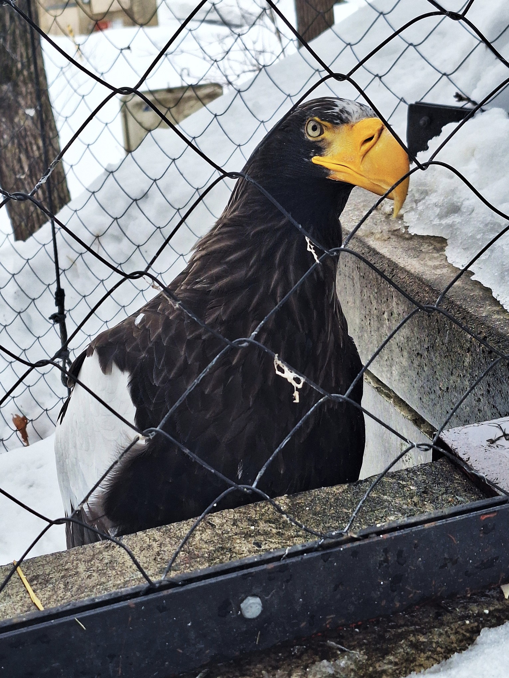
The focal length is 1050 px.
The camera is separated from the steller's sea eagle seen at (245, 369) by 39.0 inches.
The black metal bracket seen at (429, 123) sits 53.5 inches from the camera.
From the lens, the spot at pixel (130, 392) is about 38.9 inches away.
From where the picture was taken, the spot at pixel (427, 116) is about 53.4 inches away.
Of the yellow straw piece seen at (28, 588) and the spot at pixel (245, 472), the lower depth value goes to the yellow straw piece seen at (28, 588).
The picture puts the spot at pixel (160, 371) at a depth of 38.5 inches.
Going straight from the yellow straw piece seen at (28, 588) to the steller's sea eagle seen at (245, 369) covers 11.9 inches.
